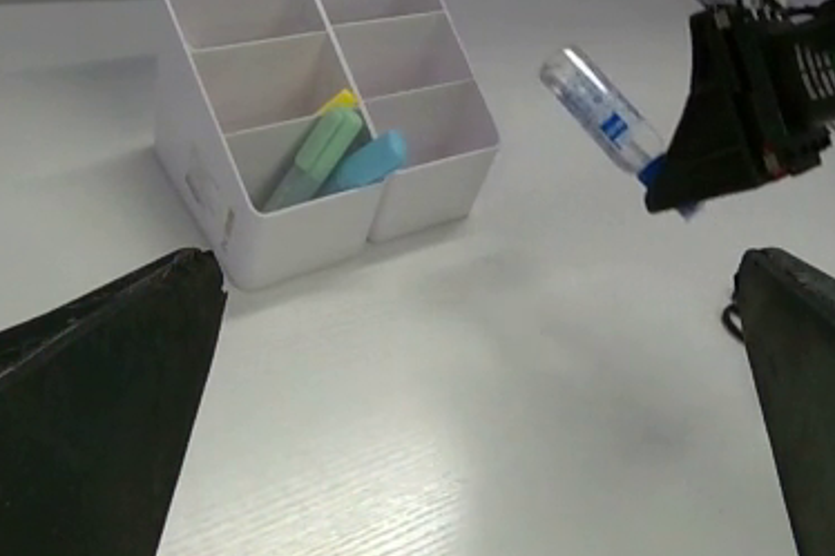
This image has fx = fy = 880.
> how far till the fingertips are even with the blue marker at (378,157)
Answer in centimeters.
around 25.6 cm
> Looking at the gripper, is the blue marker at (378,157) off to its left or its right?
left
